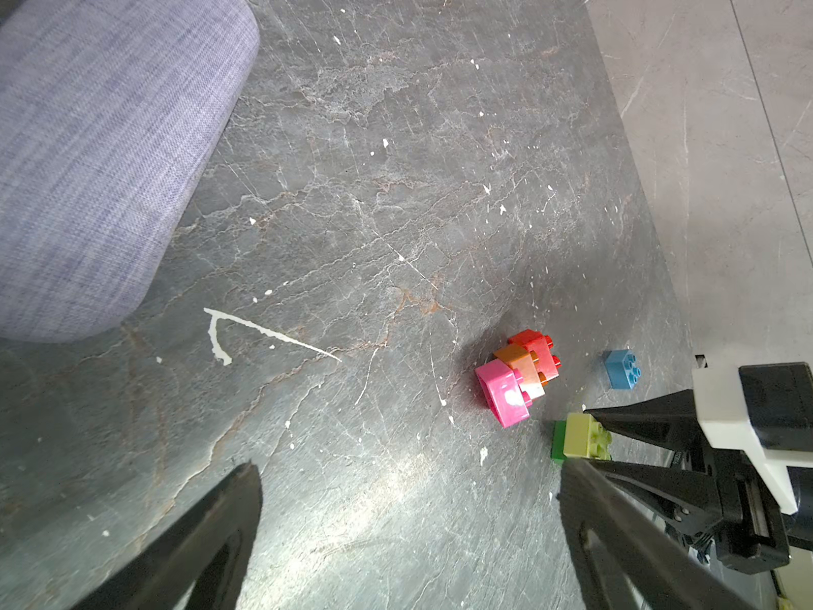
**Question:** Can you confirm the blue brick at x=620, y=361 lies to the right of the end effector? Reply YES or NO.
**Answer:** YES

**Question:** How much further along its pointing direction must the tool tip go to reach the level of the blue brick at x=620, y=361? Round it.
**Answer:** The blue brick at x=620, y=361: 24 cm.

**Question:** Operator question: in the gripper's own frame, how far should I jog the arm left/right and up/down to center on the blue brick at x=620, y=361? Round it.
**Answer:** Go 23 cm right and 15 cm down.

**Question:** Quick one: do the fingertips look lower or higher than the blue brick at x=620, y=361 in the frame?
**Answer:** The fingertips are lower in the frame.

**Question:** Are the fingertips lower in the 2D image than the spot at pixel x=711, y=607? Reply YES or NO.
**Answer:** NO.

